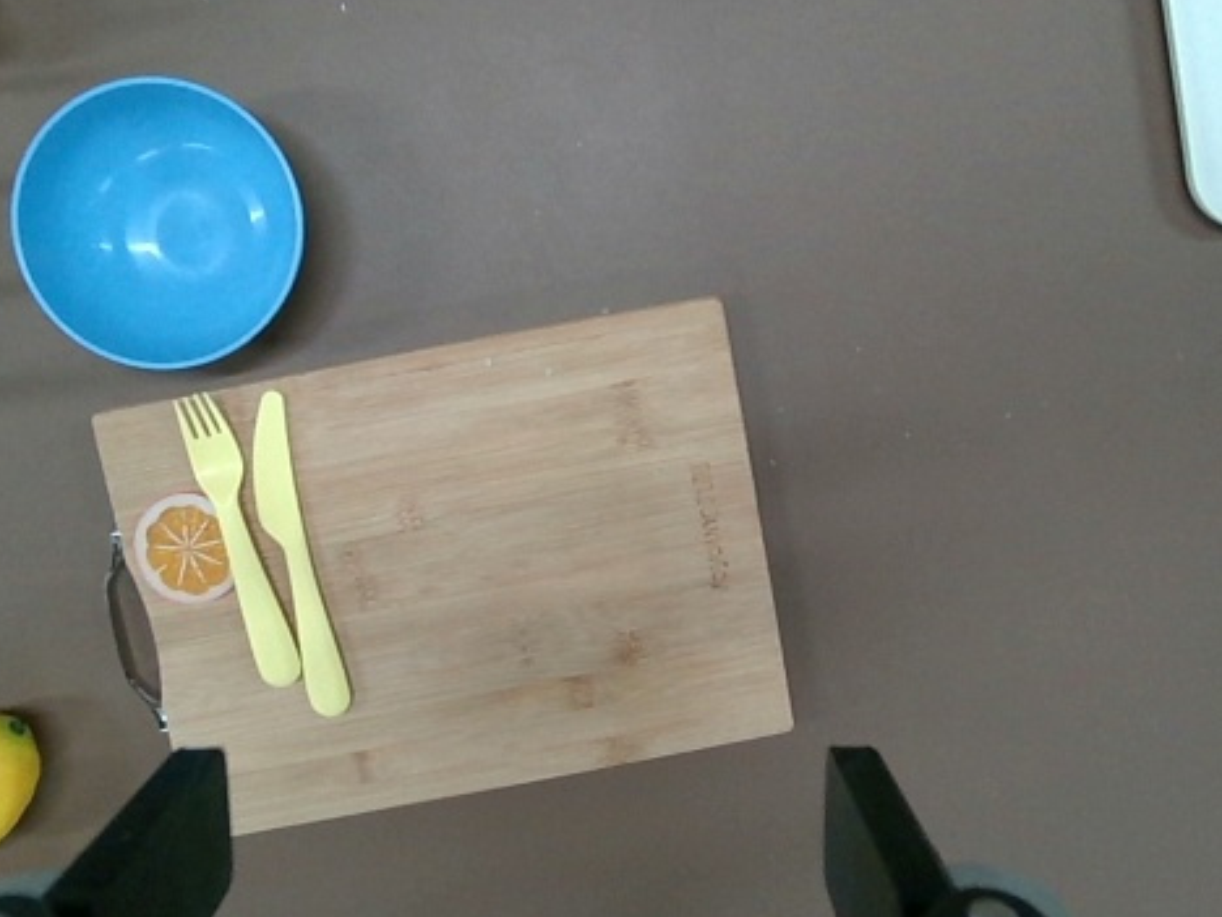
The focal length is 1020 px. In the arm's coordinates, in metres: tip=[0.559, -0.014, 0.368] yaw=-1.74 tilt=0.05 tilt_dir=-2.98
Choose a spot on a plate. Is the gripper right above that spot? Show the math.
Plate: pixel (157, 218)
Where the gripper would land: (562, 414)
Error right in the picture ~ -0.201 m
Error up in the picture ~ 0.105 m
Picture right, in the arm's axes = (cos(yaw), sin(yaw)) = (cos(-1.74), sin(-1.74)) = (-0.168, -0.986)
Picture up, in the arm's axes = (-sin(yaw), cos(yaw)) = (0.986, -0.168)
Move = error right * picture right + error up * picture up = -0.201 * (-0.168, -0.986) + 0.105 * (0.986, -0.168) = (0.137, 0.181) m
Goal = tip + move = (0.559, -0.014) + (0.137, 0.181) = (0.696, 0.167) m
Length of the move = sqrt(0.137**2 + 0.181**2) = 0.227 m
Lined up (within 0.02 m)? 0.227 >= 0.02, so no
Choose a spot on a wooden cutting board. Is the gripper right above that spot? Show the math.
Wooden cutting board: pixel (528, 505)
Where the gripper would land: (562, 414)
Error right in the picture ~ -0.019 m
Error up in the picture ~ -0.047 m
Picture right, in the arm's axes = (cos(yaw), sin(yaw)) = (cos(-1.74), sin(-1.74)) = (-0.168, -0.986)
Picture up, in the arm's axes = (-sin(yaw), cos(yaw)) = (0.986, -0.168)
Move = error right * picture right + error up * picture up = -0.019 * (-0.168, -0.986) + (-0.047) * (0.986, -0.168) = (-0.043, 0.027) m
Goal = tip + move = (0.559, -0.014) + (-0.043, 0.027) = (0.516, 0.013) m
Length of the move = sqrt((-0.043)**2 + 0.027**2) = 0.051 m
Lined up (within 0.02 m)? 0.051 >= 0.02, so no
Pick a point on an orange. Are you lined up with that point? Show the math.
Orange: pixel (181, 557)
Where the gripper would land: (562, 414)
Error right in the picture ~ -0.199 m
Error up in the picture ~ -0.069 m
Picture right, in the arm's axes = (cos(yaw), sin(yaw)) = (cos(-1.74), sin(-1.74)) = (-0.168, -0.986)
Picture up, in the arm's axes = (-sin(yaw), cos(yaw)) = (0.986, -0.168)
Move = error right * picture right + error up * picture up = -0.199 * (-0.168, -0.986) + (-0.069) * (0.986, -0.168) = (-0.035, 0.208) m
Goal = tip + move = (0.559, -0.014) + (-0.035, 0.208) = (0.524, 0.194) m
Length of the move = sqrt((-0.035)**2 + 0.208**2) = 0.211 m
Lined up (within 0.02 m)? 0.211 >= 0.02, so no
